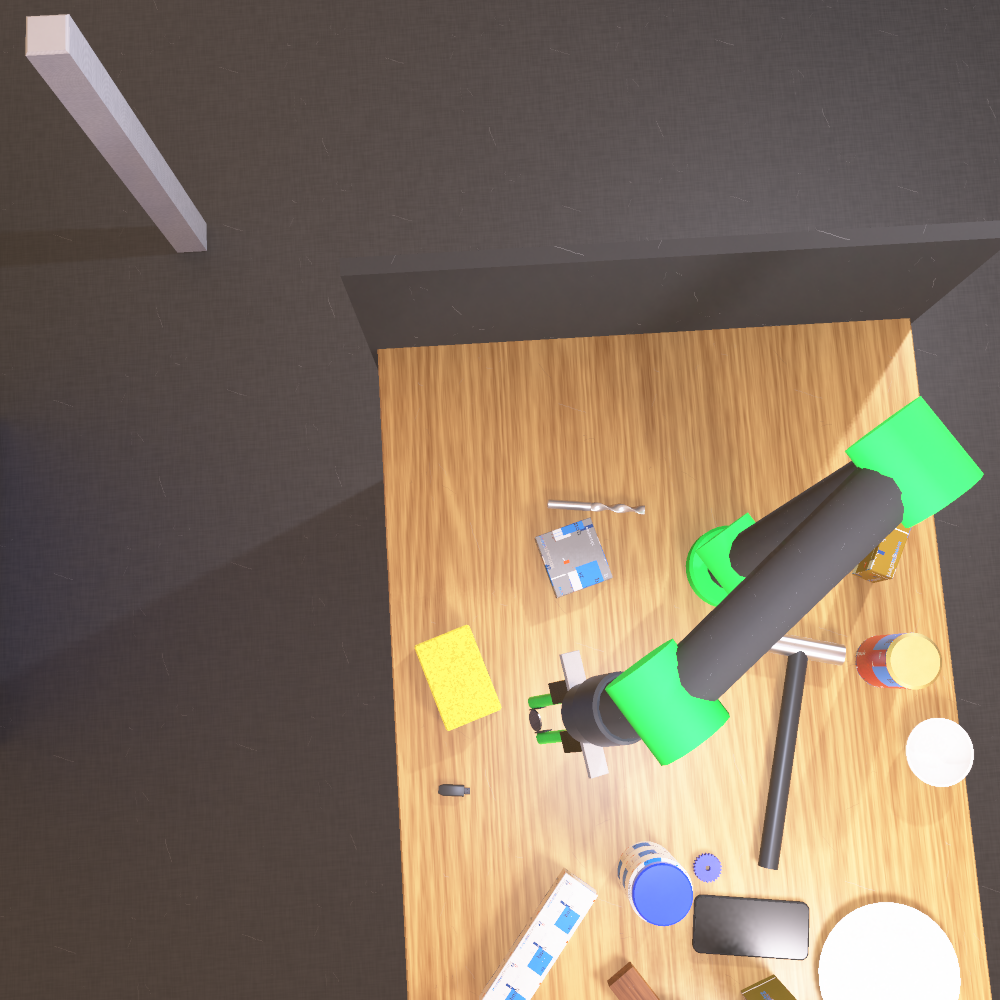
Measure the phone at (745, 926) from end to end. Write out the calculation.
Actual size ~ 14.1 cm
Edge pixels: (693, 923), (808, 931)
Size in the image = sqrt((808 - 693)**2 + (931 - 923)**2) = 115 px
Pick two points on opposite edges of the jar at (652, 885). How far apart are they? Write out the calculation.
Actual size ~ 7.0 cm
Edge pixels: (632, 906), (676, 861)
Size in the image = sqrt((676 - 632)**2 + (906 - 861)**2) = 63 px
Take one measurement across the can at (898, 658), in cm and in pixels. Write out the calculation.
Actual size ~ 6.3 cm
Edge pixels: (898, 634), (898, 688)
Size in the image = 688 - 634 = 54 px
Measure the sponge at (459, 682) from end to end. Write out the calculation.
Actual size ~ 11.2 cm
Edge pixels: (440, 635), (474, 719)
Size in the image = sqrt((474 - 440)**2 + (719 - 635)**2) = 91 px
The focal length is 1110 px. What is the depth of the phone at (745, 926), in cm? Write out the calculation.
Depth = focal length * actual size / size in the image = 1110 * 14.1 / 115 = 136.1 cm
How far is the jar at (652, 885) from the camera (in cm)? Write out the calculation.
Depth = focal length * actual size / size in the image = 1110 * 7.0 / 63 = 123.3 cm
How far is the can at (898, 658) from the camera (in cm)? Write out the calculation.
Depth = focal length * actual size / size in the image = 1110 * 6.3 / 54 = 129.5 cm
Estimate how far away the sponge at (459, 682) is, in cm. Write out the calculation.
Depth = focal length * actual size / size in the image = 1110 * 11.2 / 91 = 136.6 cm
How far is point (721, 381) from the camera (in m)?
1.477
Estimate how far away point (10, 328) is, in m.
2.439
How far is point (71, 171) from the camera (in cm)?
249.3
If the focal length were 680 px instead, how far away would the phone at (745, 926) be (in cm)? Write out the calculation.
Depth = focal length * actual size / size in the image = 680 * 14.1 / 115 = 83.4 cm
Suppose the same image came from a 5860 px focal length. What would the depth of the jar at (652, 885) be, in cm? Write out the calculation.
Depth = focal length * actual size / size in the image = 5860 * 7.0 / 63 = 651.1 cm
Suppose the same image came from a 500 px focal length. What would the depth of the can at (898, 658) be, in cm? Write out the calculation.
Depth = focal length * actual size / size in the image = 500 * 6.3 / 54 = 58.3 cm
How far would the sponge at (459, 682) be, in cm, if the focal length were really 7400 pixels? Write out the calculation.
Depth = focal length * actual size / size in the image = 7400 * 11.2 / 91 = 910.8 cm
